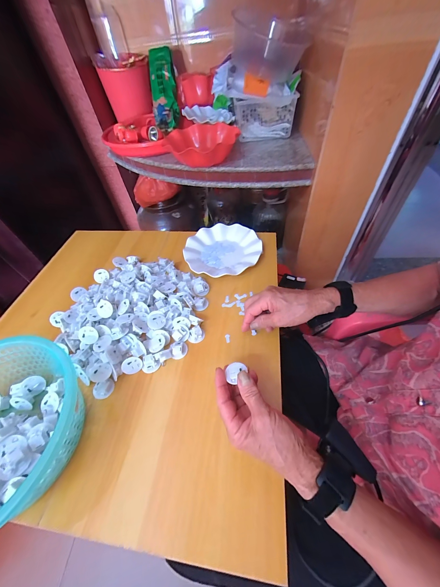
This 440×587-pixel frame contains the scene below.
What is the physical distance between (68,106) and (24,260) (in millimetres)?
615

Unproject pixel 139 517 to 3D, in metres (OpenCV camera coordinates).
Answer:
(-0.096, 0.268, 0.274)

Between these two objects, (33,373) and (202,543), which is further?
(33,373)

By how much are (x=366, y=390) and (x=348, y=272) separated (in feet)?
2.169

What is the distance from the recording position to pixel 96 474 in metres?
0.307

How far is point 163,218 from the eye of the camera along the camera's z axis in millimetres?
1069

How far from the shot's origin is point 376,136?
55.9 cm

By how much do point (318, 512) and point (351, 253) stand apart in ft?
2.637

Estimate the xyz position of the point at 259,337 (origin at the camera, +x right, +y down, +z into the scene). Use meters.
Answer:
(0.071, 0.080, 0.411)

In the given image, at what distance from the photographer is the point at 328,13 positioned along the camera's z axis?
56.1cm

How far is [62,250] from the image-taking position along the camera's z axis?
611mm

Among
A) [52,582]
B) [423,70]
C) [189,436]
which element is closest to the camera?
[189,436]

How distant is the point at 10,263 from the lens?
78.7 centimetres

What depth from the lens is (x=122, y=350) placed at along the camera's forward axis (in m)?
0.401

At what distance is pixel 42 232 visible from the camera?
118.5 centimetres

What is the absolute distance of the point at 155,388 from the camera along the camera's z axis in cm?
36.9

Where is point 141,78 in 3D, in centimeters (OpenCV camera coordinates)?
(-30.1, -82.7, 87.9)

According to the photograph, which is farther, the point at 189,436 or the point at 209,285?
the point at 209,285

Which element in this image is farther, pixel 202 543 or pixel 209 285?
pixel 209 285

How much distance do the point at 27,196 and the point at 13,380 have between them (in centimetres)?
102.2

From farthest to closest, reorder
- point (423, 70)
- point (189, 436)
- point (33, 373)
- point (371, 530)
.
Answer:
1. point (423, 70)
2. point (33, 373)
3. point (189, 436)
4. point (371, 530)

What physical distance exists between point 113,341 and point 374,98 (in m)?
0.741

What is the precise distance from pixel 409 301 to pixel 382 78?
1.570 feet
